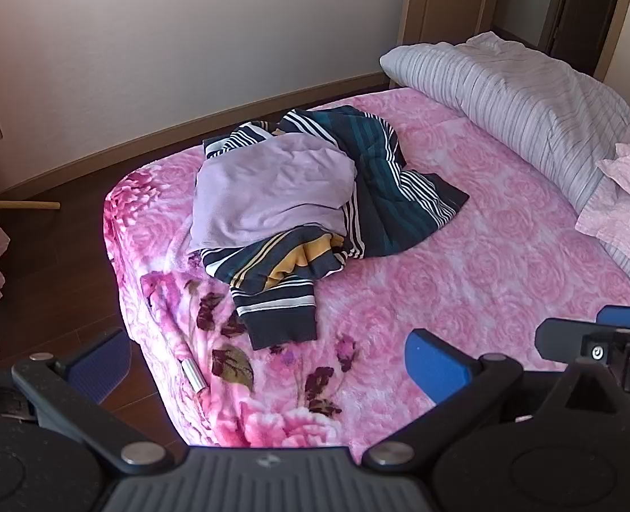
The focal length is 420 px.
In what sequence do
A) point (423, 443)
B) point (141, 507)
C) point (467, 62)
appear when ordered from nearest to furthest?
1. point (141, 507)
2. point (423, 443)
3. point (467, 62)

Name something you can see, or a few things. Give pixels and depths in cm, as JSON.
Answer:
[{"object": "crumpled lilac shirt", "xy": [274, 192], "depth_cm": 67.0}, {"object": "bed", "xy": [479, 277], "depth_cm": 71.9}, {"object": "rumpled dark striped sweater", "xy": [393, 192], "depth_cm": 77.3}, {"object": "rolled duvet", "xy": [524, 101], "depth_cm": 87.4}]

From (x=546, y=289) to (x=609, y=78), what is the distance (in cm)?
179.9

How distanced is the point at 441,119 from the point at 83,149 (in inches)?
55.46

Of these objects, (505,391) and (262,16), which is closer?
(505,391)

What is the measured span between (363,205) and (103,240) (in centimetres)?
109.7

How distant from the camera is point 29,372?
0.076 metres

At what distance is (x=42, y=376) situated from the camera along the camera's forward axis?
7.6 centimetres

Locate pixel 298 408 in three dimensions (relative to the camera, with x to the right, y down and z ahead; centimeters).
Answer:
(-1.9, 20.5, 54.1)

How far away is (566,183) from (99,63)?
5.199 feet

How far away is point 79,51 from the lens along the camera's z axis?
124.5cm

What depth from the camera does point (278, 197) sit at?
0.663 metres

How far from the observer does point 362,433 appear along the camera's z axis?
1.736ft

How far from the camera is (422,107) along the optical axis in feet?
3.428

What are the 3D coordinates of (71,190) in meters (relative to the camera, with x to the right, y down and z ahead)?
(-1.025, -0.270, 1.557)

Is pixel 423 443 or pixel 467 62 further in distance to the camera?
pixel 467 62

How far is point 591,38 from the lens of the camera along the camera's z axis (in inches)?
85.42

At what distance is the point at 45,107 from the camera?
1.302 m
